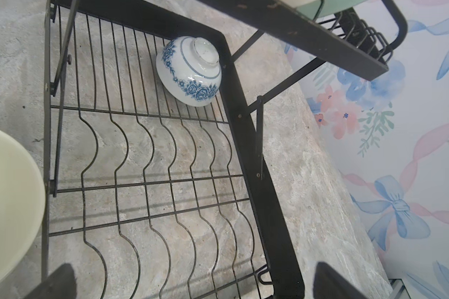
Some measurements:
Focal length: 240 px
Question: If I'm the end effector, what's the offset to the glossy cream ceramic bowl at (189, 71) from my fingertips (inches)?
Answer: 0.1 to the left; 0.4 up; 11.5 forward

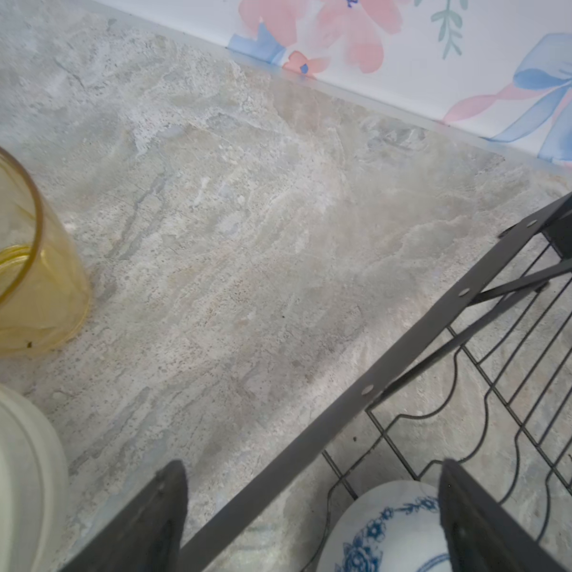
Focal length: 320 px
Question: If I'm the end effector, what's the offset to the blue-and-white patterned bowl at (388, 535) from my fingertips (inches)?
Answer: 1.6 to the right; 3.4 down; 1.2 forward

